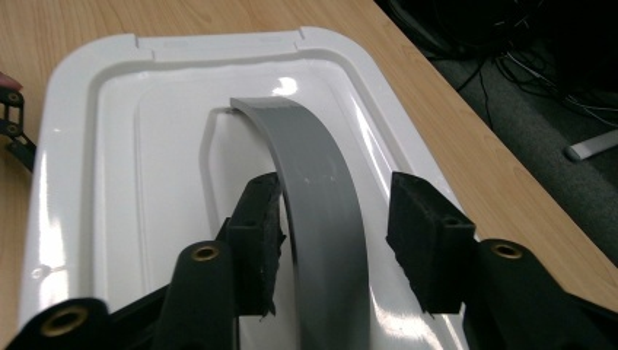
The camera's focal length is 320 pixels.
At what distance from the camera does pixel x=531, y=37 appear? Tell me briefly.
About 5.3 ft.

How far off is pixel x=443, y=88 from whoever took this picture? Tell me briefly.
Roughly 1.3 ft.

I want to know how far pixel x=593, y=185 is from the camera. Tell me briefly.
About 4.2 ft.

Which would the camera see as farther away: pixel x=528, y=146 or pixel x=608, y=242? Tell me briefly.
Probably pixel x=528, y=146.

Is pixel x=569, y=161 less than 3 ft away from where the picture was taken? True or false?
False

